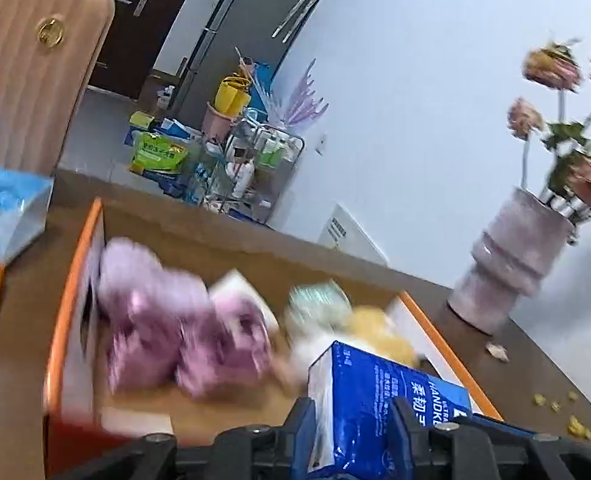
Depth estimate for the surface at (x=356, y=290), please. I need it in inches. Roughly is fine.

18in

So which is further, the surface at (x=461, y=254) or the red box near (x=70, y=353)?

the surface at (x=461, y=254)

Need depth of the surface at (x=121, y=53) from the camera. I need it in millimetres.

4067mm

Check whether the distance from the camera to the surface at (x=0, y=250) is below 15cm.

no

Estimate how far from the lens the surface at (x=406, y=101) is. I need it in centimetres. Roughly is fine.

152cm

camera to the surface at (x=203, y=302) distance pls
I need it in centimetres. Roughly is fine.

36cm

